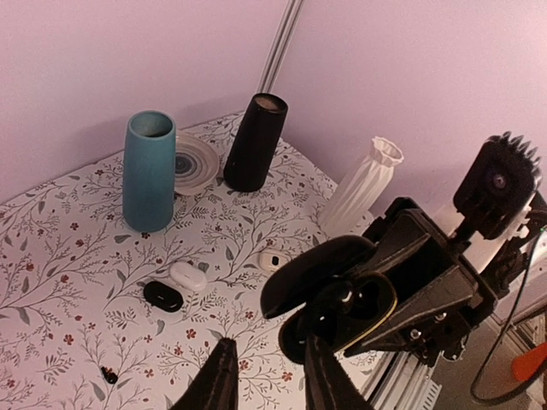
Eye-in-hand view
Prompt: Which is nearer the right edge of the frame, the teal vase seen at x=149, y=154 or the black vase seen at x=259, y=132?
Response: The black vase

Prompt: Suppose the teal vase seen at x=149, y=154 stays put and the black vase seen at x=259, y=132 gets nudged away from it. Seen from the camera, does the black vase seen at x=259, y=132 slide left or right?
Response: Right

